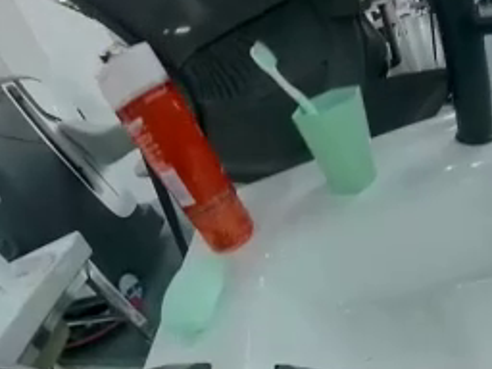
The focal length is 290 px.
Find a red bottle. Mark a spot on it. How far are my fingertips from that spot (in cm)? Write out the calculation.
Where the fingertips would meet: pixel (226, 358), depth ≈ 10.7 cm
Red bottle: pixel (133, 79), depth ≈ 21.0 cm
Forward = object depth - fingertip depth = 21.0 - 10.7 = 10.3 cm
Right of the fingertips ≈ -8.2 cm
Down from the fingertips ≈ -16.8 cm
Straight-line distance = √(forward² + right² + down²) = √(10.3² + (-8.2)² + (-16.8)²) = 21.3 cm
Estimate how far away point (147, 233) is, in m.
1.339
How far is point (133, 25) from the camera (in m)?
0.468
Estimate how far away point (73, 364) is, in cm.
105.6
